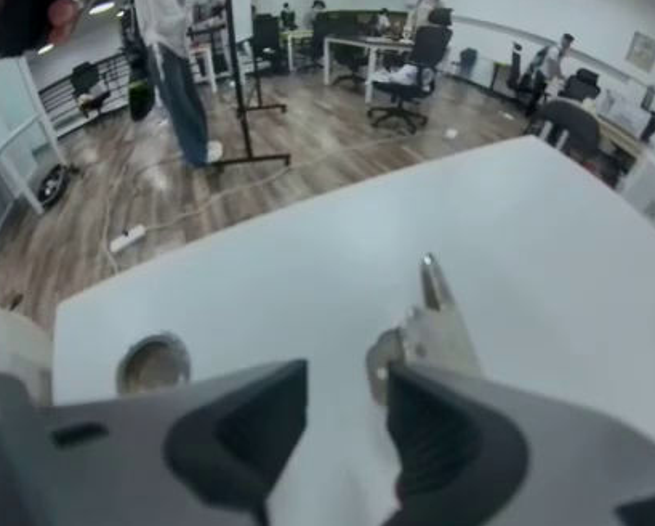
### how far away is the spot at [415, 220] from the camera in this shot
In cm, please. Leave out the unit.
23.9

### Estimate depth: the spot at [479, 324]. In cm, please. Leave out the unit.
16.8

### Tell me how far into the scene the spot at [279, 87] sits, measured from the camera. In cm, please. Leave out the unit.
313.1

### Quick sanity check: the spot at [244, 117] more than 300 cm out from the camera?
No.

